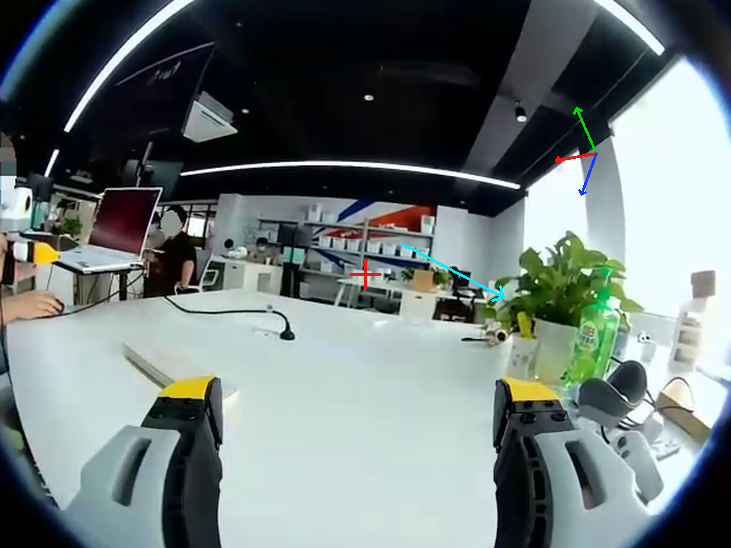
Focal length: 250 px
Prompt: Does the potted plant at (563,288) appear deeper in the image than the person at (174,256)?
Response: no

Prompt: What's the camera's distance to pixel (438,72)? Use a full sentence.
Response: As far as I can tell, pixel (438,72) is 1.79m from the camera.

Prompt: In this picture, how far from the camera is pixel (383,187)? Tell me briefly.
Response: From the viewpoint of this photo, pixel (383,187) is 5.37m away.

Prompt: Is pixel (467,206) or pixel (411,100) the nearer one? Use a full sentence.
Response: Comparing pixel (467,206) with pixel (411,100), the nearer to the camera is pixel (411,100).

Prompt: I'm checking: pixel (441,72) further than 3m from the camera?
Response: no

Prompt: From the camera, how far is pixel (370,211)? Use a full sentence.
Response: As far as I can tell, pixel (370,211) is 5.45m from the camera.

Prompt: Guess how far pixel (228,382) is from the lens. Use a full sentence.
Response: Seen from the camera, pixel (228,382) lies at a depth of 0.31m.

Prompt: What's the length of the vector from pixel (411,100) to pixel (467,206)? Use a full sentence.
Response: The segment joining pixel (411,100) and pixel (467,206) has a length of 3.26m.

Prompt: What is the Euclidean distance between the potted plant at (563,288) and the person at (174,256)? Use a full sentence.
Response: The real-world distance between the potted plant at (563,288) and the person at (174,256) is approximately 2.44m.

